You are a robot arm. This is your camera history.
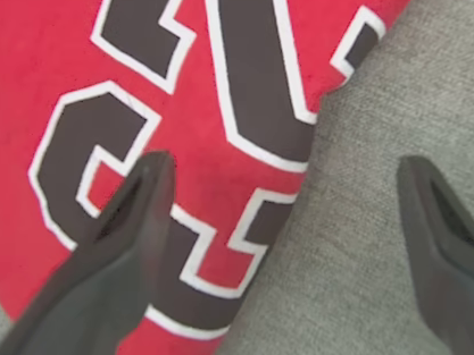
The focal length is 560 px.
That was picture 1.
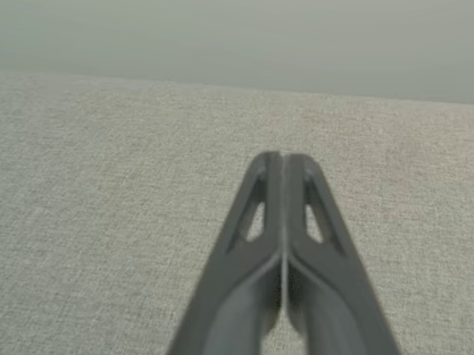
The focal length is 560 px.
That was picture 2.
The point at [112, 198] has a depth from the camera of 34 centimetres.
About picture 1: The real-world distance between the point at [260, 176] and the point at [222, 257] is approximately 2 centimetres.
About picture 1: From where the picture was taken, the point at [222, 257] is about 13 centimetres away.
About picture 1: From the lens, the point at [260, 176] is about 13 centimetres away.
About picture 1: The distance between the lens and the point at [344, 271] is 15 centimetres.
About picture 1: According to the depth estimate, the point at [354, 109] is 14 centimetres from the camera.
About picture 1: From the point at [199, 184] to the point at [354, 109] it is 4 centimetres.
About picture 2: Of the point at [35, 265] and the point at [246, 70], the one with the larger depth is the point at [246, 70].
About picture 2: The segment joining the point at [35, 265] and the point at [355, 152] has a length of 21 centimetres.
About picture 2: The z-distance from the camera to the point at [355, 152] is 38 centimetres.
